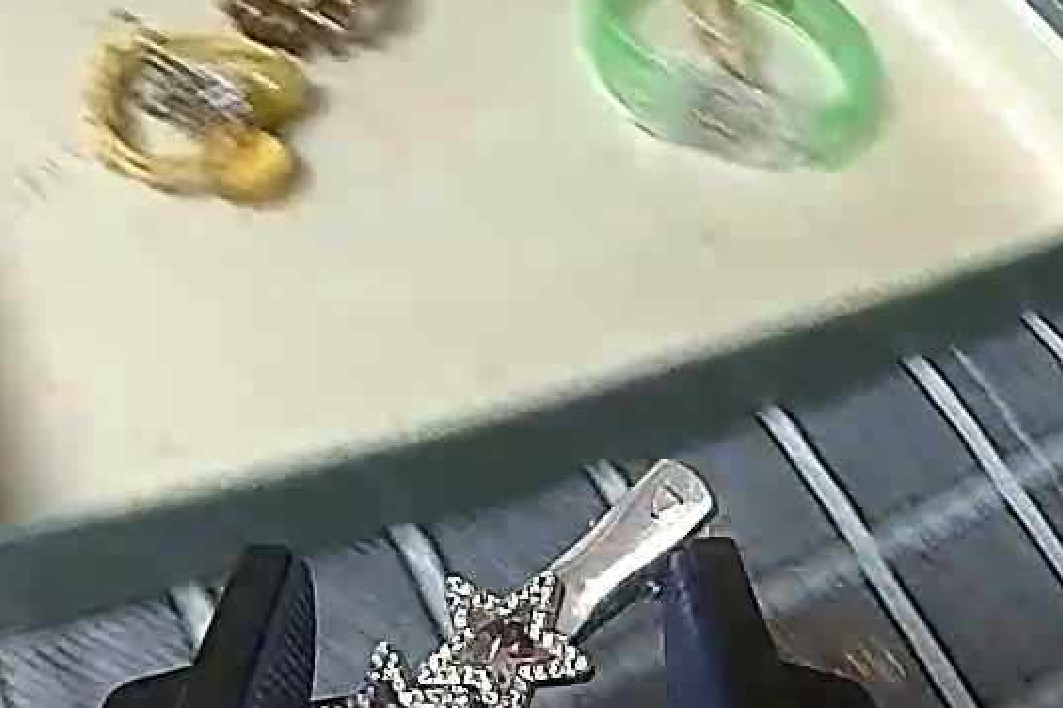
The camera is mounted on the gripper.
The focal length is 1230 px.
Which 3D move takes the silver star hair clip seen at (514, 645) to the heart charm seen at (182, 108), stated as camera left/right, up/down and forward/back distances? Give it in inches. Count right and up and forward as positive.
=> (-2.7, +2.9, +5.3)
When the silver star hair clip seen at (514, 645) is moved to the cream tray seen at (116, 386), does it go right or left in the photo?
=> left
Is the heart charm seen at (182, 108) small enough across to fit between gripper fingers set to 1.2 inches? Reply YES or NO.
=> NO
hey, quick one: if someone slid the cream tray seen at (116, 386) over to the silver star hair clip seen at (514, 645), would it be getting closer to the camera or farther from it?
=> closer
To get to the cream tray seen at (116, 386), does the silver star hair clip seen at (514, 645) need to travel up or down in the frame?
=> up
